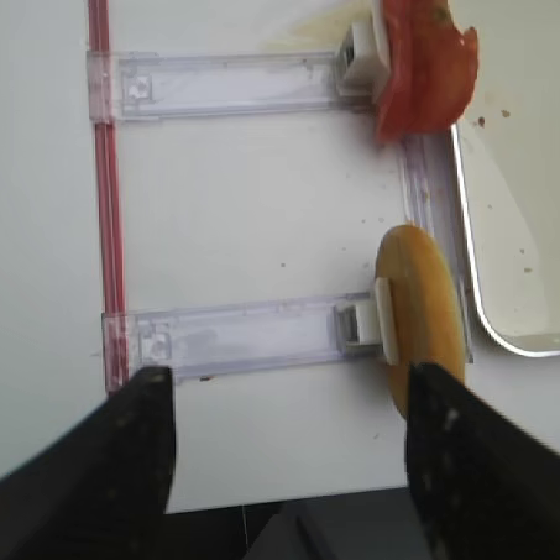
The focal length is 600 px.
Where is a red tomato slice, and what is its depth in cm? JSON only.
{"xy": [428, 93], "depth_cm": 29.2}
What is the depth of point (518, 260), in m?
0.336
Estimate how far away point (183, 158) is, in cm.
32.8
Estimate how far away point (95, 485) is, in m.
0.076
